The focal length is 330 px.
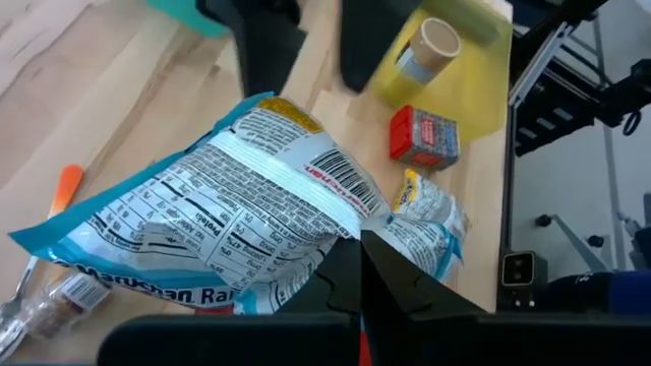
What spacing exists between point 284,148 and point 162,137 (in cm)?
29.1

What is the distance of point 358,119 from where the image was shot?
45.0 centimetres

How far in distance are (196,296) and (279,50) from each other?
160 mm

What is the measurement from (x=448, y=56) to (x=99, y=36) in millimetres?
394

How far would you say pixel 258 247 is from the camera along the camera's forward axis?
0.320 feet

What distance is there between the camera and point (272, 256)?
9.9 cm

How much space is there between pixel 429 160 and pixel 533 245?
159.4cm

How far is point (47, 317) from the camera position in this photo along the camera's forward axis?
235 millimetres

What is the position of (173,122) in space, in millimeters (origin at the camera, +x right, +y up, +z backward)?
(-168, 69, -356)

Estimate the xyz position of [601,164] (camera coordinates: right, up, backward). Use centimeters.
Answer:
(182.6, 14.8, -217.8)

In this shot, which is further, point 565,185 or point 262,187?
point 565,185

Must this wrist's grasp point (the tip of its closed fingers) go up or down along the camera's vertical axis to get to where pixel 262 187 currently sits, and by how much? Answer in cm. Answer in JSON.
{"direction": "up", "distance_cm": 1.9}

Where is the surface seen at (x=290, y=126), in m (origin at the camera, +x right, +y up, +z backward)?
(-0.013, 0.020, -0.111)

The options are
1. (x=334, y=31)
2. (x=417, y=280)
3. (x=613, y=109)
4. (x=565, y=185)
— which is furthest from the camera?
(x=565, y=185)

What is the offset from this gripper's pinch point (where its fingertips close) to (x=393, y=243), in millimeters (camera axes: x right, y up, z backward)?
(12, 0, -3)

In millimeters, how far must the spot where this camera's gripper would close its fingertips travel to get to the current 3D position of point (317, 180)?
26

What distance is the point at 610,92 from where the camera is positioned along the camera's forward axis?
66.1 centimetres

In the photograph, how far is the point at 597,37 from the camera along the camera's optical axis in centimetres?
272.2

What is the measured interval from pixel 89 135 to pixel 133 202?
288 millimetres

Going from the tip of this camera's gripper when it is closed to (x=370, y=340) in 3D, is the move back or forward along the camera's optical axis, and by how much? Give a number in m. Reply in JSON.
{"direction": "back", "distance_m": 0.024}

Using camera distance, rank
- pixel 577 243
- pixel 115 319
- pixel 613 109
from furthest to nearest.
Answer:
pixel 577 243 → pixel 613 109 → pixel 115 319

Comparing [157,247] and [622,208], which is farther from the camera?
[622,208]

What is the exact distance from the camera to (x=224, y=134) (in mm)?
109

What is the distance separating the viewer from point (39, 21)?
340 millimetres

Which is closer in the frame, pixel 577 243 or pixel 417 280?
pixel 417 280

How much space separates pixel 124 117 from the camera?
0.338 meters

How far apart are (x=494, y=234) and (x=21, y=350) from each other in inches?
20.60
